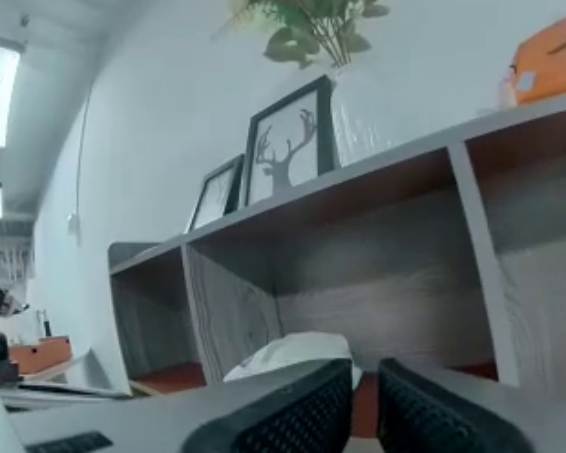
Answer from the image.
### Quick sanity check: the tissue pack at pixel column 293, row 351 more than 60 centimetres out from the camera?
no

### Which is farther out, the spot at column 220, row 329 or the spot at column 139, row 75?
spot at column 139, row 75

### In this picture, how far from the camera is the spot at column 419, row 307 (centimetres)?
27.6

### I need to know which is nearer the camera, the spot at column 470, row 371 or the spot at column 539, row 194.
spot at column 539, row 194

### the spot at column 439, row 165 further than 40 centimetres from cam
no

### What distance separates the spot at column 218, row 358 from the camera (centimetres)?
33.1

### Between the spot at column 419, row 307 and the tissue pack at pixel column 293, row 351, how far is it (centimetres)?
14.6

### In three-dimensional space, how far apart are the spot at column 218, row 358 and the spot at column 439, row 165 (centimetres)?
32.4

